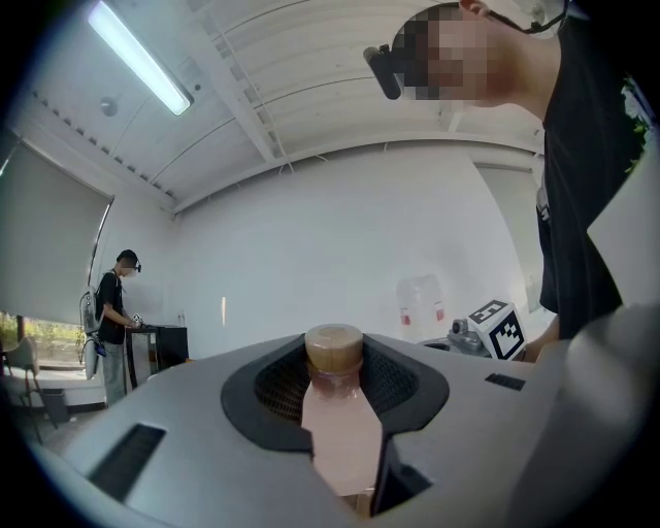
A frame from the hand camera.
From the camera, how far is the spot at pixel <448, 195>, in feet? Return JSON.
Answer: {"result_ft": 4.0}
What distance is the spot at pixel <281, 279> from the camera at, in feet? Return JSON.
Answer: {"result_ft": 4.5}
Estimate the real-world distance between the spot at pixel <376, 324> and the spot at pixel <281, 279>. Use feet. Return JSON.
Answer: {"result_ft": 2.9}
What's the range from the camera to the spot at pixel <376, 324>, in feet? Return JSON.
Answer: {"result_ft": 3.6}
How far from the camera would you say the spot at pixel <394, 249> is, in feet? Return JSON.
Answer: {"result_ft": 4.0}
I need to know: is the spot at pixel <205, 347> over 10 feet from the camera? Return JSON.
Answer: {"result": false}
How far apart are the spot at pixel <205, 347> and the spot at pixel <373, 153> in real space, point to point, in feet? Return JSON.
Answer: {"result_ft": 9.6}
